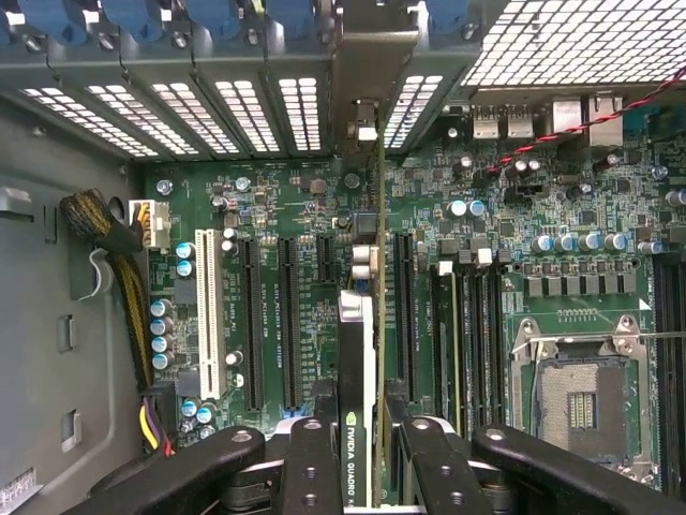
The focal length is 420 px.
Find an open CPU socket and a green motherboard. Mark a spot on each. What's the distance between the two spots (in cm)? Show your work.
Open CPU socket: pixel (579, 396), depth: about 22.8 cm
Green motherboard: pixel (515, 215), depth: about 23.0 cm
Difference in the image plane: about 10.5 cm
Depth difference = 23.0 - 22.8 = 0.2 cm
Distance = sqrt(difference in the image plane^2 + depth difference^2) = sqrt(10.5^2 + 0.2^2) = 10.5 cm
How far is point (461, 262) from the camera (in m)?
0.211
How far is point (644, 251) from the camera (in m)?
0.229
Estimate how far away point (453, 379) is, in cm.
22.6
